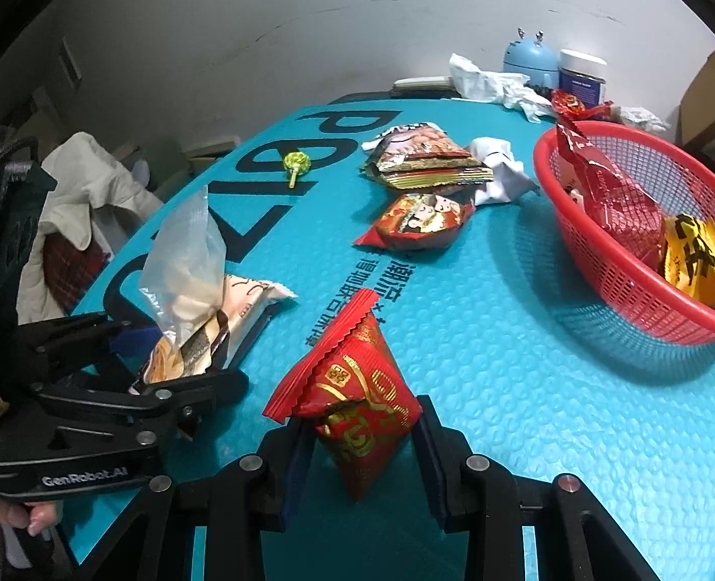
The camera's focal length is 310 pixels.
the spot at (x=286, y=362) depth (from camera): 15.5 centimetres
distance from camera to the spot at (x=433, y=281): 16.9 centimetres
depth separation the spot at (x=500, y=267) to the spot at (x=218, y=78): 50.0 centimetres
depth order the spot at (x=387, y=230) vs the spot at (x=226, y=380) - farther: The spot at (x=387, y=230)
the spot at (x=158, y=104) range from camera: 85.9 centimetres
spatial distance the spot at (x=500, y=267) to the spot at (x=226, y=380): 15.8 centimetres
